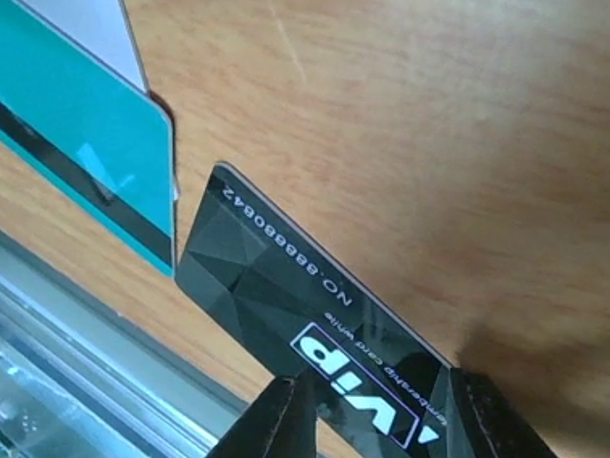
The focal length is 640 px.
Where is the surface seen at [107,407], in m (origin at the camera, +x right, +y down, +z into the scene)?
(-0.080, 0.073, 0.276)

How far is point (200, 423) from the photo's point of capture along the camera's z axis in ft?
0.692

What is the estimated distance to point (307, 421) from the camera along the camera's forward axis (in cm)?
9.8

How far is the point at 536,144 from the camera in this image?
6.0 cm

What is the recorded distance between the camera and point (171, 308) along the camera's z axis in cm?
15.8

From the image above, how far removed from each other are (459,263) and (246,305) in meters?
0.059

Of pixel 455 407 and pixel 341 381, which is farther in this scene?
pixel 341 381

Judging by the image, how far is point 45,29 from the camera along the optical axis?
0.107 meters

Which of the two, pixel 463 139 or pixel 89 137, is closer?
pixel 463 139

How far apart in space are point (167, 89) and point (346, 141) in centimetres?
3.3

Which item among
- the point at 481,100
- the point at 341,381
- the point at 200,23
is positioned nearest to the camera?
the point at 481,100

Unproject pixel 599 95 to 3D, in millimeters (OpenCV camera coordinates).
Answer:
(26, -12, 52)

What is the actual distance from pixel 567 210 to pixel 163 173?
0.071 m

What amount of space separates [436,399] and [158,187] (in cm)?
6.0

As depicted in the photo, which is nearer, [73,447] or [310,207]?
[310,207]

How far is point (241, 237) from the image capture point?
0.111m

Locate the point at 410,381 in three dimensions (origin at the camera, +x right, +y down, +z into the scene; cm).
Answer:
(1.8, 2.5, 10.5)

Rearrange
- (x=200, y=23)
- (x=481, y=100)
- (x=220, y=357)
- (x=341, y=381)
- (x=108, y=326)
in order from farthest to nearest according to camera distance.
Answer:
(x=108, y=326), (x=220, y=357), (x=341, y=381), (x=200, y=23), (x=481, y=100)

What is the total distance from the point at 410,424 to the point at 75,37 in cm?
8.7

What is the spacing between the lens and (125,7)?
0.090 meters

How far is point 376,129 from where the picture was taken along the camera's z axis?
0.073 metres

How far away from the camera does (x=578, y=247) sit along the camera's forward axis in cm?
6.5
